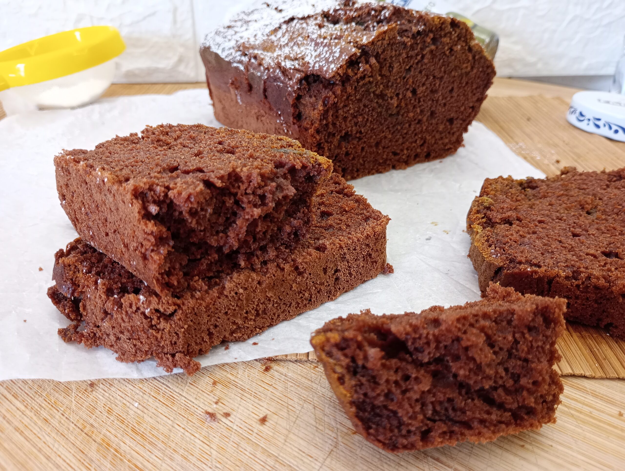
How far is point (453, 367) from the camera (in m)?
0.13
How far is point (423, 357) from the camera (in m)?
0.13
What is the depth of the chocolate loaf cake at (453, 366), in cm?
14.0
